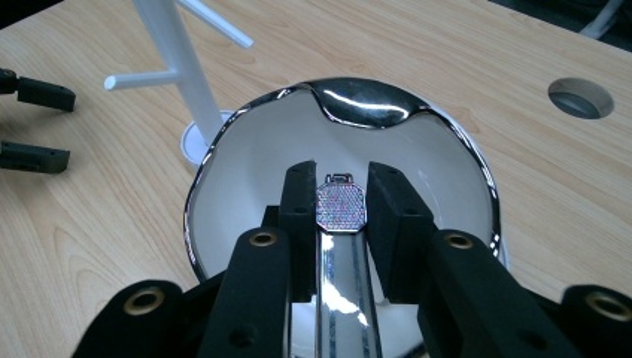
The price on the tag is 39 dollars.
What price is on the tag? The price on the tag is 39 dollars.
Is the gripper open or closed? Closed around an object
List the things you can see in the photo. Black gripper, glittery silver watch-like item, silver-rimmed white bowl, white pegged stand, wood table
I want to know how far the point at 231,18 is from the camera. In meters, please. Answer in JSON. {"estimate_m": 0.367}
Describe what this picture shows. A black gripper holds a silver watch-like item with a glittery octagonal face above a white bowl with a shiny silver rim, on a light wood table beside a white stand with pegs.
